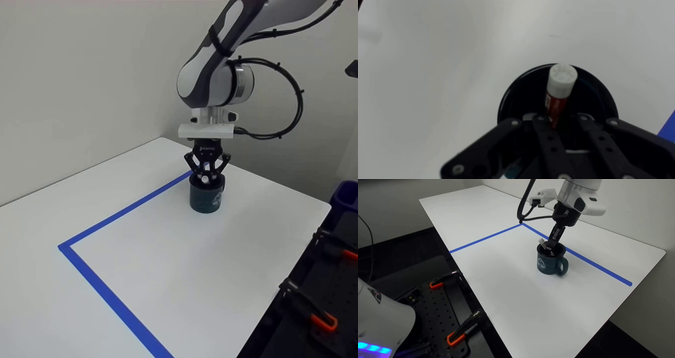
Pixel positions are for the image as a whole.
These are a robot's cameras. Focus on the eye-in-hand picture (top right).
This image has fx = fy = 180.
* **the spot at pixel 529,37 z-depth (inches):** 9.5
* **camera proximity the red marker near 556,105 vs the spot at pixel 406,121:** red marker near 556,105
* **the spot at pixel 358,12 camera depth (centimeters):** 25.4
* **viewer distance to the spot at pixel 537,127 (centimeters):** 11.4
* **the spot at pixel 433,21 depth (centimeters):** 24.8
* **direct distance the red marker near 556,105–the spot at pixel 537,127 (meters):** 0.028
